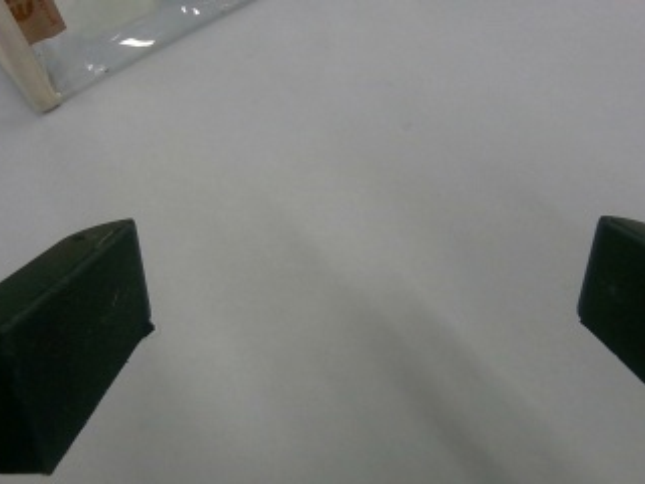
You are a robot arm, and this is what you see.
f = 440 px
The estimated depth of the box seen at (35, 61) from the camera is 18.2 centimeters.
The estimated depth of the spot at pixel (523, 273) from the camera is 15.0 centimeters.
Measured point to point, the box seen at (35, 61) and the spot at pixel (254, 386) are 16.0 centimeters apart.
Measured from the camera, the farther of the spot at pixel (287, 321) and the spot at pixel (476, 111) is the spot at pixel (476, 111).
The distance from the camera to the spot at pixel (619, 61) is 19.3 centimeters.
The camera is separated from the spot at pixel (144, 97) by 20.1 centimeters.
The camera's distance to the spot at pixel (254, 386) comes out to 13.9 centimeters.
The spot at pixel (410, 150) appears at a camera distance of 17.8 centimeters.
